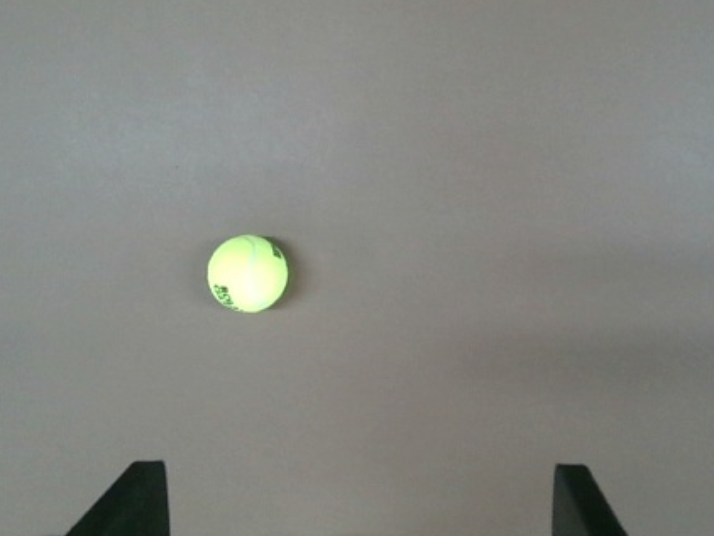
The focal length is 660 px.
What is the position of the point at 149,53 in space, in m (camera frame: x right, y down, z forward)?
(-0.188, -0.195, 0.603)

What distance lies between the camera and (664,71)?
56.4cm

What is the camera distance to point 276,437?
638mm

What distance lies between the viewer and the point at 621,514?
2.027 ft

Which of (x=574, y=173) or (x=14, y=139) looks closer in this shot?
(x=574, y=173)

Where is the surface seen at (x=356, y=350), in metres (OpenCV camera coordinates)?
(0.000, 0.078, 0.621)

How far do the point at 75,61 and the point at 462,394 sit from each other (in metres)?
0.472

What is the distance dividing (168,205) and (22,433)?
0.882 feet

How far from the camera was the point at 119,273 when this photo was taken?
63.1 centimetres

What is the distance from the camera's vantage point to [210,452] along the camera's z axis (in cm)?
64.6

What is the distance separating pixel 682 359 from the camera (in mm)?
594

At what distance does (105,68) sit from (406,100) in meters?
0.276

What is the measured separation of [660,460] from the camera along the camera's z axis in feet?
1.994

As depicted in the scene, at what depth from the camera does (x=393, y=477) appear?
0.633m

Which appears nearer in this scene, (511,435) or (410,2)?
(410,2)

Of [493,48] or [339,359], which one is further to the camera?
[339,359]

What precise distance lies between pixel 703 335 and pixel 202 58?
52.7 centimetres

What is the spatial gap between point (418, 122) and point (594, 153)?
0.162 metres

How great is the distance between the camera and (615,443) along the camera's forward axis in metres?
0.609

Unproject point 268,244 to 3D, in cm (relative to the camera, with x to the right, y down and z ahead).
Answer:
(-7.7, -2.1, 58.1)

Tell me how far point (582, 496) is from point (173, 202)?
0.543 meters
